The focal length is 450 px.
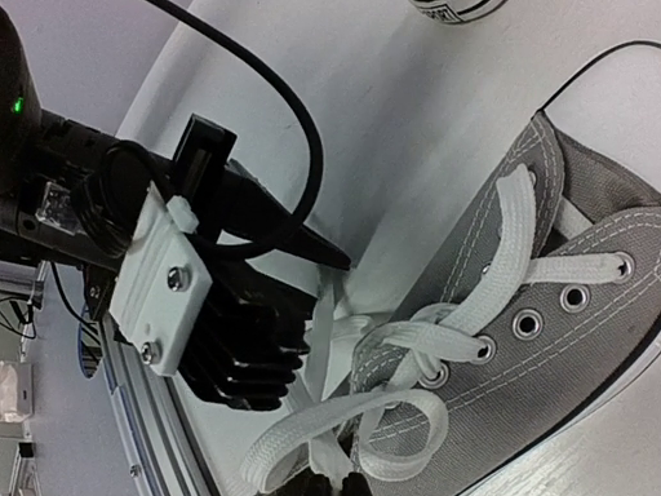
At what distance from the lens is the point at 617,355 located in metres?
0.115

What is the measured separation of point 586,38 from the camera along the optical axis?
16.8 cm

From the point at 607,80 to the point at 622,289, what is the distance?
0.230 feet

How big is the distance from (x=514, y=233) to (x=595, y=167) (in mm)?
38

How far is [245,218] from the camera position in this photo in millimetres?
181

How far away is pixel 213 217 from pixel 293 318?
0.072m

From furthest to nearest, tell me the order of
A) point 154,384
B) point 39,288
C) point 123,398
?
1. point 39,288
2. point 123,398
3. point 154,384

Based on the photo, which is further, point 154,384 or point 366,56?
point 154,384

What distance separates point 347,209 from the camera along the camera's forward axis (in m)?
0.245

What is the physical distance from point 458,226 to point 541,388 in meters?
0.064

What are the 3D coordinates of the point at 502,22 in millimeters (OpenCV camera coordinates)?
(89, -118, 200)

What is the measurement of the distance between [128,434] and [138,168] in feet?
0.950

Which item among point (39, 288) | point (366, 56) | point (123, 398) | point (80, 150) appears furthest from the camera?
point (39, 288)

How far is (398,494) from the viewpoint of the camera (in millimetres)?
138

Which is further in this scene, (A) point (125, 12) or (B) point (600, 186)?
(A) point (125, 12)

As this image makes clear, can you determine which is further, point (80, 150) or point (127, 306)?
point (80, 150)

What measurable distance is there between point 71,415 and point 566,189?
0.591 metres

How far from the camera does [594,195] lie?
12.1 cm

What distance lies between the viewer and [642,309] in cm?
11.0

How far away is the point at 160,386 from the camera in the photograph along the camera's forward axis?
331 millimetres

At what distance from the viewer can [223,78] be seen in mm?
383

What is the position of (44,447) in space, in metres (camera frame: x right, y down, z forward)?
(-0.467, 0.318, 0.570)

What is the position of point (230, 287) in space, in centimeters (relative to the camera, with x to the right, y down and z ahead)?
(-2.7, 1.0, 11.6)
